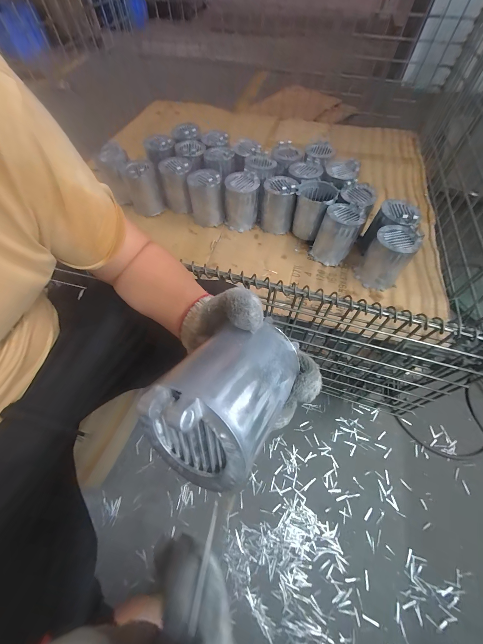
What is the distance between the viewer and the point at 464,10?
68.9cm

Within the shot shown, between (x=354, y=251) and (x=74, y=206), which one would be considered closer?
(x=74, y=206)

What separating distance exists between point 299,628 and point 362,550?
0.221 meters

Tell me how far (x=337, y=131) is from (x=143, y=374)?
1209 mm

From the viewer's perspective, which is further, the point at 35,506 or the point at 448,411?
the point at 448,411

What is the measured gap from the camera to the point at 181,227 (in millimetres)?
682

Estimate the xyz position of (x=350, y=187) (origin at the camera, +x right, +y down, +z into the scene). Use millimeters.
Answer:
(260, -322, 592)

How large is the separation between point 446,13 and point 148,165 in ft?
3.190

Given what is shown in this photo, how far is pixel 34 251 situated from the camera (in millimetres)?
246

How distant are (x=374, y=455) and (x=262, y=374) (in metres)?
0.766

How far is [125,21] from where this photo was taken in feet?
2.730

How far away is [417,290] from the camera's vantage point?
0.579 metres

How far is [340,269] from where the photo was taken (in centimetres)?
60.3

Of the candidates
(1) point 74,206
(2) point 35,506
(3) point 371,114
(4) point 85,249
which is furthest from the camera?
(3) point 371,114

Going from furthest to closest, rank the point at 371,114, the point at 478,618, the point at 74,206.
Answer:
1. the point at 371,114
2. the point at 478,618
3. the point at 74,206

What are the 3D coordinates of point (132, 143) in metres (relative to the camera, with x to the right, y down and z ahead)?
(-0.471, -0.772, 1.071)

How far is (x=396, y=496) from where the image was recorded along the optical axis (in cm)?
68.1

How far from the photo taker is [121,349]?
18.60 inches

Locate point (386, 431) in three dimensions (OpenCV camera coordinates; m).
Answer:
(0.451, 0.342, 0.769)

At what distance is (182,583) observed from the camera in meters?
0.117

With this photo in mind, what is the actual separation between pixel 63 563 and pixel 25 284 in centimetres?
33.5

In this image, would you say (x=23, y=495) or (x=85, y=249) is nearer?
(x=85, y=249)

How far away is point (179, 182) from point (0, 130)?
50.6 cm
